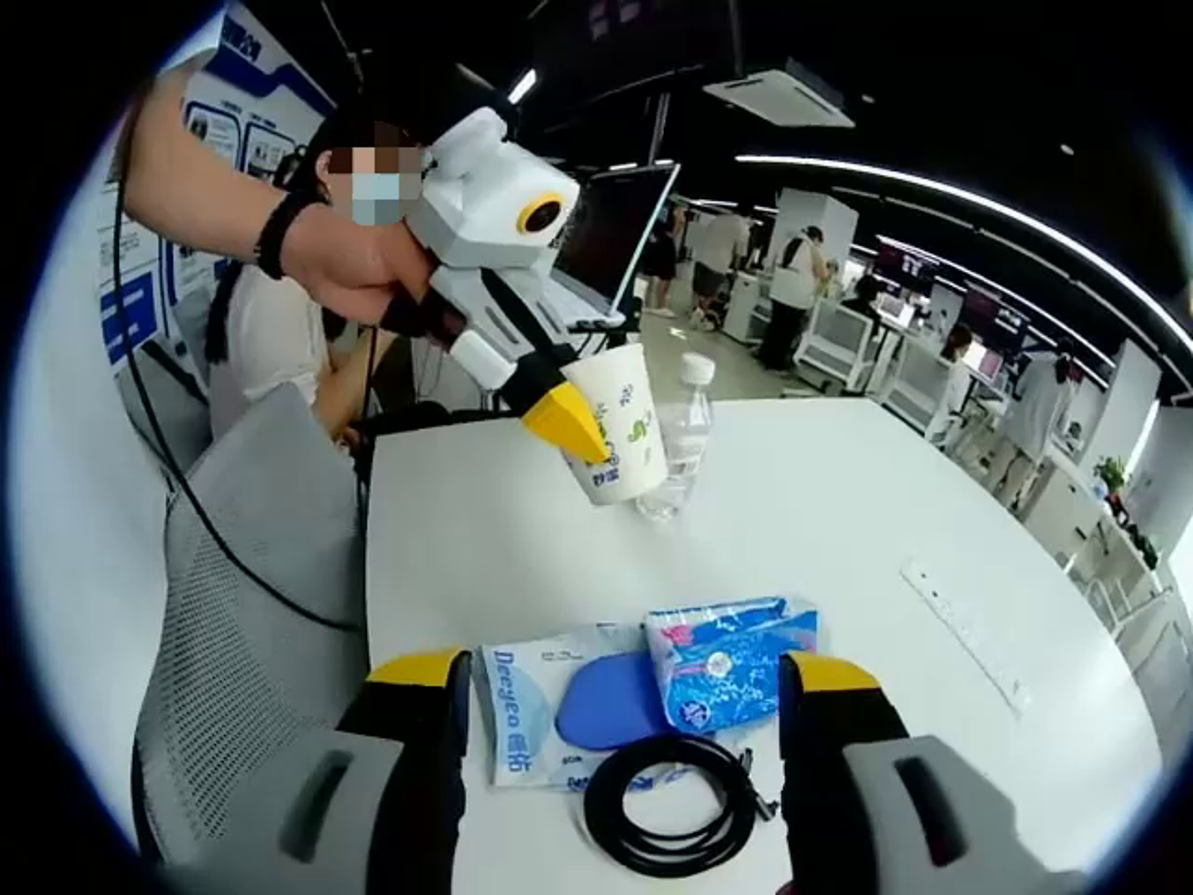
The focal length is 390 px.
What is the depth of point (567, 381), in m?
0.20
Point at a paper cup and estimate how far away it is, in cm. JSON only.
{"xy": [610, 377], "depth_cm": 20.3}
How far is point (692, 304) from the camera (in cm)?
400.3
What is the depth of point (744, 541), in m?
0.42
